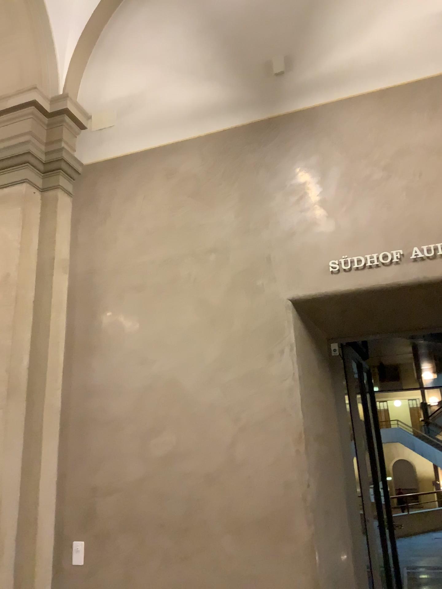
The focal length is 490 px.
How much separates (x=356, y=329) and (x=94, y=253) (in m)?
2.16

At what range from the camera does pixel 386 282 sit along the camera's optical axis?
10.4 feet

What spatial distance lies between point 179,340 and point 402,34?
281 centimetres

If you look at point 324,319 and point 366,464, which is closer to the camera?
point 324,319

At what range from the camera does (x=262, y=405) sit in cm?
321

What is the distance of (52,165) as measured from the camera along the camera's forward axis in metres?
4.14

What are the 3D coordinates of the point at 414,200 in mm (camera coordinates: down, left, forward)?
(-586, -1293, 3262)

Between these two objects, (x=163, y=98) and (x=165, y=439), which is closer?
(x=165, y=439)

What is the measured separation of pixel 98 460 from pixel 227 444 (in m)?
0.96

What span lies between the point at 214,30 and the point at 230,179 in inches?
59.9

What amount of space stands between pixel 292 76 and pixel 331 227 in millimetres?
1354

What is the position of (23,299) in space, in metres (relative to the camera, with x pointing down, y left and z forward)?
(0.08, 1.50, 3.73)

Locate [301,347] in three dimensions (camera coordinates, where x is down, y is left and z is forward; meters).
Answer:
(0.40, -0.56, 3.34)

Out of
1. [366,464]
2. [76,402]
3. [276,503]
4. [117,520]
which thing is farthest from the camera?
[366,464]

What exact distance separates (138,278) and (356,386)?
1.95m

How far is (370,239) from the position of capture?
330cm

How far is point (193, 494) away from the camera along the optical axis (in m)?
3.20

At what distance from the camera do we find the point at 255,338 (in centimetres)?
337

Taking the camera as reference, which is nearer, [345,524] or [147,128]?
[345,524]

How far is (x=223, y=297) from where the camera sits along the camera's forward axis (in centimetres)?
353

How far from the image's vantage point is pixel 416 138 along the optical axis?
3379mm

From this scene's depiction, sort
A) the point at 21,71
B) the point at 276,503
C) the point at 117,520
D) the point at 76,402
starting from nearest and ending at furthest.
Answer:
the point at 276,503, the point at 117,520, the point at 76,402, the point at 21,71

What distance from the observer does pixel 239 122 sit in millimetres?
3920
